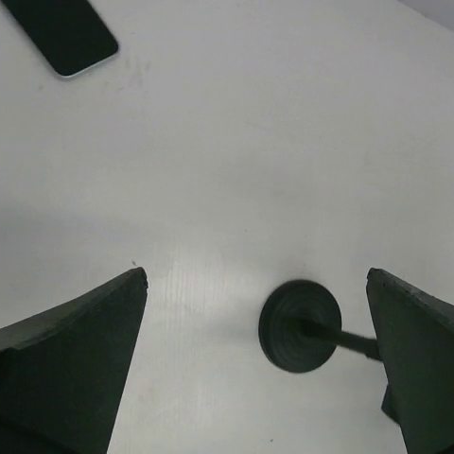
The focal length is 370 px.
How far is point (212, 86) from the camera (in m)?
0.421
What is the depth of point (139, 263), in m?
0.375
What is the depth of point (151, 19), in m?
0.393
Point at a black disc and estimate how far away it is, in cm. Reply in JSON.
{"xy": [294, 352], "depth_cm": 43.0}
